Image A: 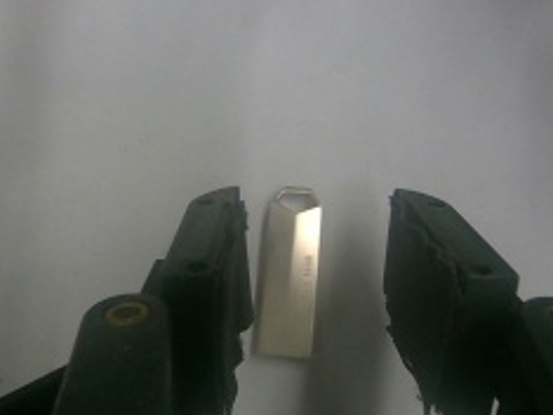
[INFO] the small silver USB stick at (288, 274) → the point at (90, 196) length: 5 cm
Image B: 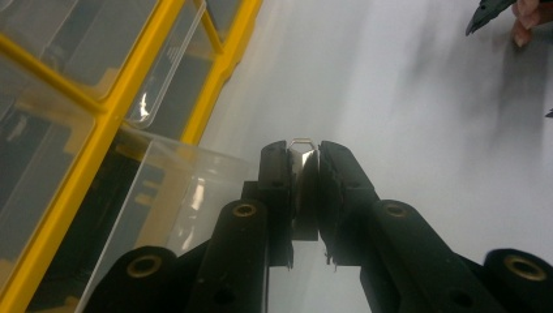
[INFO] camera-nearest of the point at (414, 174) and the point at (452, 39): the point at (414, 174)
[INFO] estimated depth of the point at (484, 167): 25 cm
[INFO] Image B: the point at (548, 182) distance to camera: 24 cm
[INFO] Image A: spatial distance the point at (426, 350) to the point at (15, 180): 10 cm
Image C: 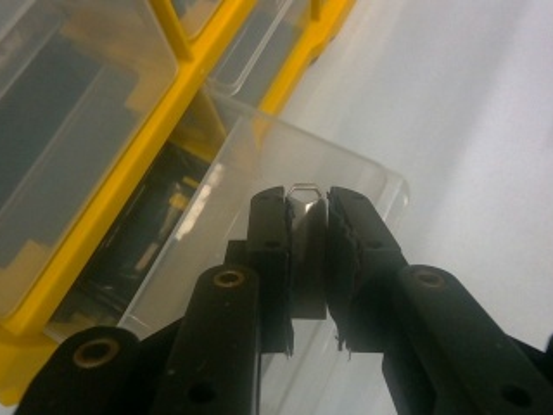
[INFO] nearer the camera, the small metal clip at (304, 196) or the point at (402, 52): the small metal clip at (304, 196)
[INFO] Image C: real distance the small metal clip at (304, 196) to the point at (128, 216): 19 cm
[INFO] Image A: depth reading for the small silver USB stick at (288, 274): 12 cm
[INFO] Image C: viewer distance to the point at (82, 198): 14 cm
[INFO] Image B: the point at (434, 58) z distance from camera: 29 cm
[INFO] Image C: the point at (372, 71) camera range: 28 cm
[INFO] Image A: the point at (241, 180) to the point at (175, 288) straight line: 5 cm
